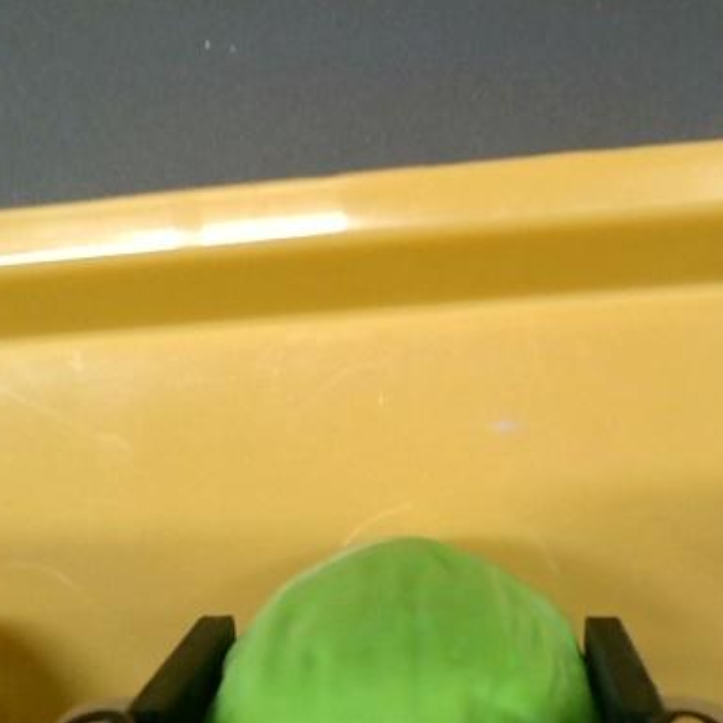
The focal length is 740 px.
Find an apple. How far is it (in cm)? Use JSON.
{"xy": [397, 704], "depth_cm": 11.1}
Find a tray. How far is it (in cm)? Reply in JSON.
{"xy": [458, 258], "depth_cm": 15.7}
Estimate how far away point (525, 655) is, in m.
0.123
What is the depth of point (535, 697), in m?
0.117
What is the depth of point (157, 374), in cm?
17.8
